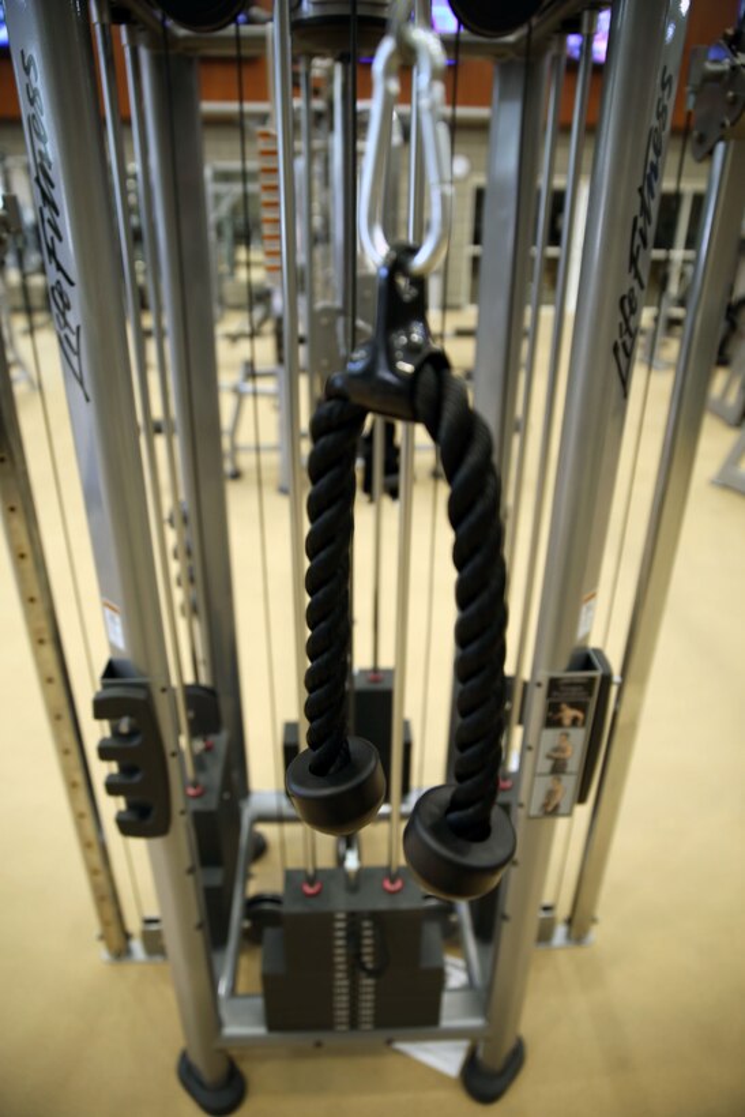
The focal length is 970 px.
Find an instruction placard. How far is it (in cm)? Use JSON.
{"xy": [563, 744], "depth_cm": 117.0}
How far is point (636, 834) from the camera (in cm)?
194.2
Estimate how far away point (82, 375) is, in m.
0.964
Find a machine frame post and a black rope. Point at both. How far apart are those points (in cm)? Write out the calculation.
Machine frame post: at (192, 364), depth ≈ 150.8 cm
Black rope: at (469, 589), depth ≈ 56.9 cm
Offset in the image plane ≈ 46.3 cm
Depth offset = 150.8 − 56.9 = 93.9 cm
Straight-line distance = √(offset in the image plane² + depth offset²) = √(46.3² + 93.9²) = 104.7 cm
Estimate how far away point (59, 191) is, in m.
0.893
